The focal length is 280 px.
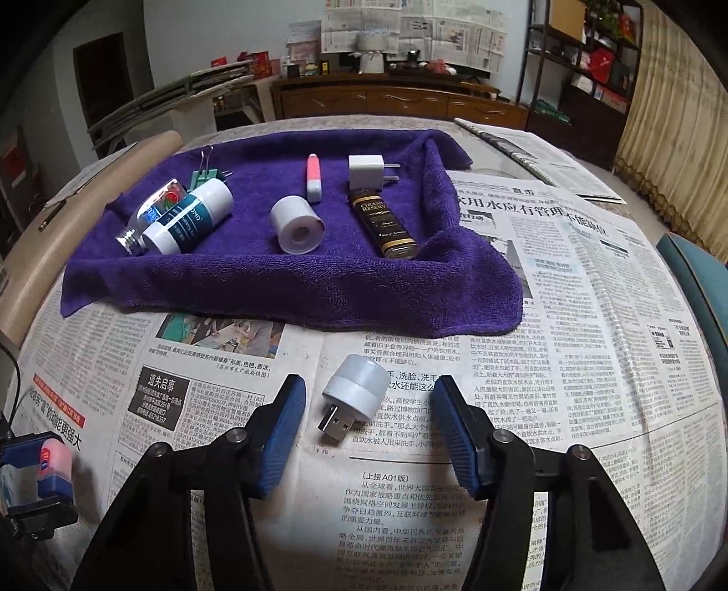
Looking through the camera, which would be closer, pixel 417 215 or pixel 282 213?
pixel 282 213

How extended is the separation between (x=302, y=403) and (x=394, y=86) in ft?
6.710

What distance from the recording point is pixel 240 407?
117 mm

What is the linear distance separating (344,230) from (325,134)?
142 millimetres

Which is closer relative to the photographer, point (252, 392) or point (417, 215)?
point (252, 392)

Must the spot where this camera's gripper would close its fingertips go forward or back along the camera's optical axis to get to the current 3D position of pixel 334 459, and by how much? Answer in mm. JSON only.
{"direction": "back", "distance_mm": 25}

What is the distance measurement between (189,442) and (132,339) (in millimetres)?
89

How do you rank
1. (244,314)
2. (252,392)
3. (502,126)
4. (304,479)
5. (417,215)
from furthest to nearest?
(502,126) → (417,215) → (244,314) → (252,392) → (304,479)

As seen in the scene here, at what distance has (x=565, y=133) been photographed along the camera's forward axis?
4.876 ft

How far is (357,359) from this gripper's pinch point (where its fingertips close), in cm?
2.6

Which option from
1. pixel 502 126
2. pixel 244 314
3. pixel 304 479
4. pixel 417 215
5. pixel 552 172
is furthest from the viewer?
pixel 502 126

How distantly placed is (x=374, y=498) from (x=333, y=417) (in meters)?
0.039

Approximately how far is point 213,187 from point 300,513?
0.218m

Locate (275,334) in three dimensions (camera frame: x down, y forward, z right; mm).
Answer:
(13, 141, -49)

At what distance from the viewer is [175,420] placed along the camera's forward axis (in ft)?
0.358

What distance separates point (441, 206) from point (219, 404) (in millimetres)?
163

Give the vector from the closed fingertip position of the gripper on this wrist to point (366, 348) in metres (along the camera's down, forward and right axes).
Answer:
(-0.018, 0.008, -0.002)

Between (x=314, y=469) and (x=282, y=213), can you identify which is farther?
(x=282, y=213)

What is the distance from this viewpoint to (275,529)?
8.4cm

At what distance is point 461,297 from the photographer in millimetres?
131

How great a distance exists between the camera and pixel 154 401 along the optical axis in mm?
114

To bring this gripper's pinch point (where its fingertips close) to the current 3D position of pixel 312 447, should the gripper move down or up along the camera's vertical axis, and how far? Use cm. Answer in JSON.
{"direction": "down", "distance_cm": 2.2}

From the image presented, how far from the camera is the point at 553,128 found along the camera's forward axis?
1.484 meters

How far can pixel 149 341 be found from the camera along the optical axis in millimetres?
136

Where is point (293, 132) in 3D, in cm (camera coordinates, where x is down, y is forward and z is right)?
(-19.1, 24.9, -8.1)

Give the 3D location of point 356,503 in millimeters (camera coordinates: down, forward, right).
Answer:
(78, 93, -5)

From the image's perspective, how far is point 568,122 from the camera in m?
1.411
